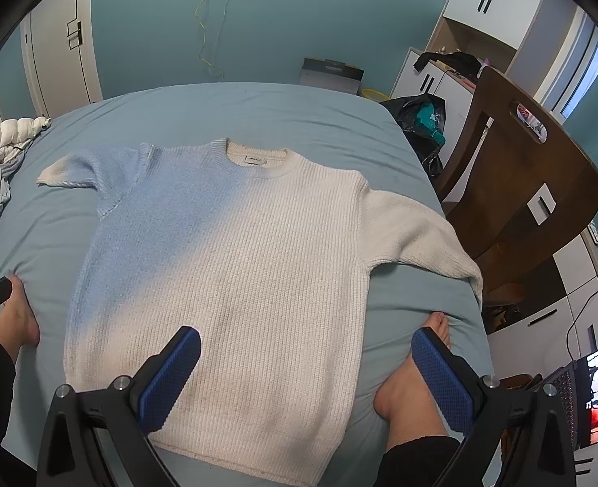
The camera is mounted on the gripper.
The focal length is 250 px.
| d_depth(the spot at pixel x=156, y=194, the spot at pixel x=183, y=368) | 0.299 m. |
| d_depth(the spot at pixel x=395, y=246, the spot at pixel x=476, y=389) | 0.315 m. |
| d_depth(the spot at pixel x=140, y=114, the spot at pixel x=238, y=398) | 0.270 m. |
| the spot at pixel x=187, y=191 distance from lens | 0.395 m. |
